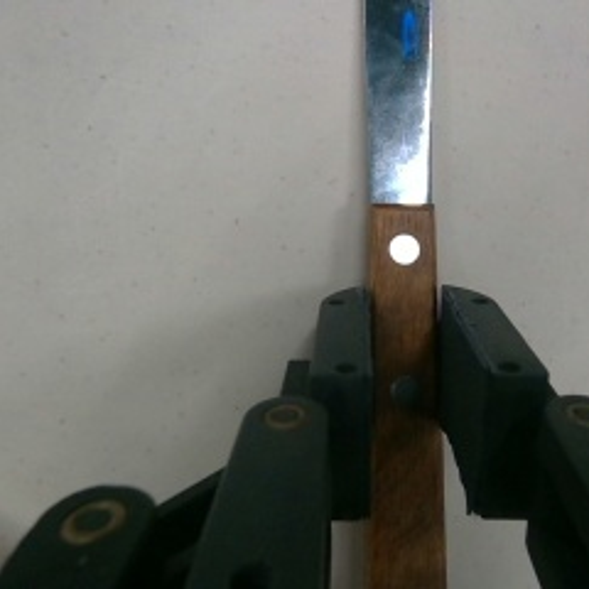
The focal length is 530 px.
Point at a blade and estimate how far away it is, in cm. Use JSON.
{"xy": [398, 35], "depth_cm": 9.8}
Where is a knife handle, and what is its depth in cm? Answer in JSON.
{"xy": [406, 526], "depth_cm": 9.0}
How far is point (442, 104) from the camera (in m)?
0.124
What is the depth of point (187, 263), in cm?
10.4
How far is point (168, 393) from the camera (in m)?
0.102
